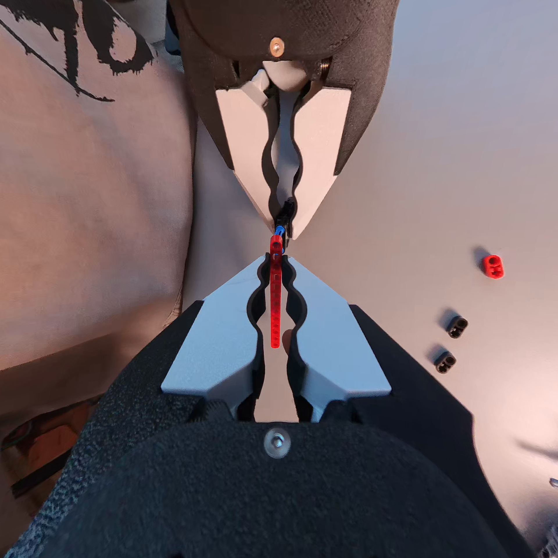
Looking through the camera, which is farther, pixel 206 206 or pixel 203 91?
pixel 206 206

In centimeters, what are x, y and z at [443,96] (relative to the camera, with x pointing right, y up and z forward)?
(11.3, 12.5, 16.0)

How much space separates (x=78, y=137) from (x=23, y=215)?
7.3 cm

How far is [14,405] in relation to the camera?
199mm

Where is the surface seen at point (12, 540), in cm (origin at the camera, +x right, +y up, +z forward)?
(-25.3, -24.7, 22.2)

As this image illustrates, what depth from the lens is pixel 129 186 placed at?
0.698 feet

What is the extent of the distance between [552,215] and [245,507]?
0.215 meters

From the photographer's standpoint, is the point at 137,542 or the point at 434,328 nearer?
the point at 137,542

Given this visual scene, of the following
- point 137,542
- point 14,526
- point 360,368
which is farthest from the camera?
point 14,526

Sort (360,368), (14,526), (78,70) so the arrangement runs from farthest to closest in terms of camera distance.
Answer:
(14,526) → (78,70) → (360,368)

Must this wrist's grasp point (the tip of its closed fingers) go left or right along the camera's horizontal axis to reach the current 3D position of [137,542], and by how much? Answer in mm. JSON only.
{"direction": "left", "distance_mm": 23}

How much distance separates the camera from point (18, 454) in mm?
1348

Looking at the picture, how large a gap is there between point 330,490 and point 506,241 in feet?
0.617

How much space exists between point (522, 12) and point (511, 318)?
0.616 feet

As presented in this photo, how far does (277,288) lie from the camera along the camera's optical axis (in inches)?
5.86

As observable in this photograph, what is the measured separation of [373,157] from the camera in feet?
0.595

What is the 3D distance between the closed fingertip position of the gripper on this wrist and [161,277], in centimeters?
15.6

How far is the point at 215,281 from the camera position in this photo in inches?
10.10

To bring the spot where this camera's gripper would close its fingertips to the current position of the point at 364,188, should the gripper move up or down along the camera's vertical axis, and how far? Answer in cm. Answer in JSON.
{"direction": "up", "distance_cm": 5.7}

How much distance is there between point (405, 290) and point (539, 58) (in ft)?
0.515

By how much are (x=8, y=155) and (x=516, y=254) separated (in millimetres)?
344

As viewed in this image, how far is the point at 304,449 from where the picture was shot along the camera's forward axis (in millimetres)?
49

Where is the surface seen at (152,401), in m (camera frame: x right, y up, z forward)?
(-0.033, -0.032, 0.061)

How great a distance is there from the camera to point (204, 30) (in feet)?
0.309

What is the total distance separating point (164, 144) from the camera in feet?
0.747

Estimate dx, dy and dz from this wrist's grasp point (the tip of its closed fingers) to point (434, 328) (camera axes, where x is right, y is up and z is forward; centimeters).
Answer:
(11.5, -5.1, 2.1)
